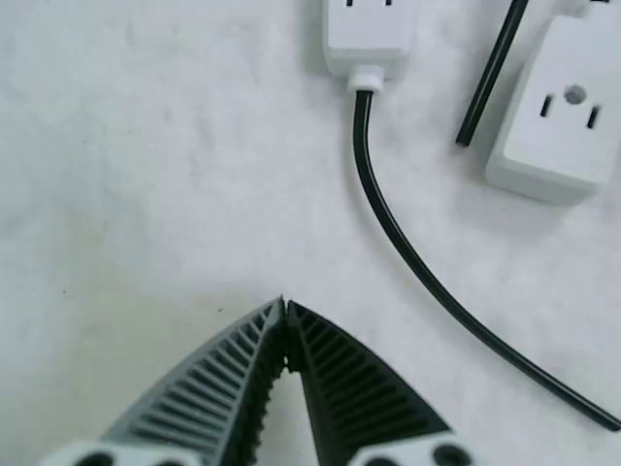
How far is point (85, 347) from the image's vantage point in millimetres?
153

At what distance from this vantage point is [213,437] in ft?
0.27

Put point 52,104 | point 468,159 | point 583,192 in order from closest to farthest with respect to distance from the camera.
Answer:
point 583,192, point 468,159, point 52,104

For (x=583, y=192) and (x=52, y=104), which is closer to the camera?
(x=583, y=192)

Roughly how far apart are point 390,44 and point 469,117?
0.03 meters

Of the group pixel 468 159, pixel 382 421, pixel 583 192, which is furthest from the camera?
pixel 468 159

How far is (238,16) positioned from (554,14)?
0.11m

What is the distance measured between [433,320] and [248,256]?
6.3 cm

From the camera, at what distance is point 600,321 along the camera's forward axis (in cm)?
12.7

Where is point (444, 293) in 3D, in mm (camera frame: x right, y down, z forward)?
(41, 18, 132)

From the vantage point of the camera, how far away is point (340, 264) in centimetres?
14.3

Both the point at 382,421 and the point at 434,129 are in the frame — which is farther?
the point at 434,129

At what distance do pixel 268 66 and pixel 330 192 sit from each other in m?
0.05

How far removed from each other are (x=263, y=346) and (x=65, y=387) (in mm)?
90

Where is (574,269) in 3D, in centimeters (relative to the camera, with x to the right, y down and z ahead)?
(7.8, 1.1, 13.1)

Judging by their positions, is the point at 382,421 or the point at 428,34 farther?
the point at 428,34

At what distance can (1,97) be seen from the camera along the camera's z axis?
17.7 centimetres

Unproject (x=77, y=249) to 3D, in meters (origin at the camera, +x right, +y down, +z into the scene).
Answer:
(-0.085, 0.006, 0.160)

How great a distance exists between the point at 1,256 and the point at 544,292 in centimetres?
18.9

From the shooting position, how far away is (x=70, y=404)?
0.496 feet

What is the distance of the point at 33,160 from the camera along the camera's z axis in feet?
0.56

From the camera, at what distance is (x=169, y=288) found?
152mm

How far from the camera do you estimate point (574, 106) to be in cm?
11.9
